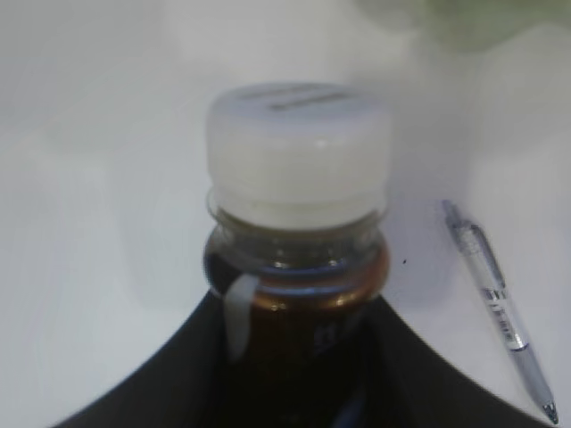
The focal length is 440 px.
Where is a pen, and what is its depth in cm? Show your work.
Pixel: (468, 236)
Opposite edges: (492, 316), (513, 306)
Span in pixels = √((513 - 492)² + (316 - 306)²) = 23 px
Physical span ≈ 1.4 cm
Distance = focal length × physical span / span in pixels = 440 × 1.4 / 23 = 26.8 cm
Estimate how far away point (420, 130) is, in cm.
26.8
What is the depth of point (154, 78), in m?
0.267
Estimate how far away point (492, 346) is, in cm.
27.5
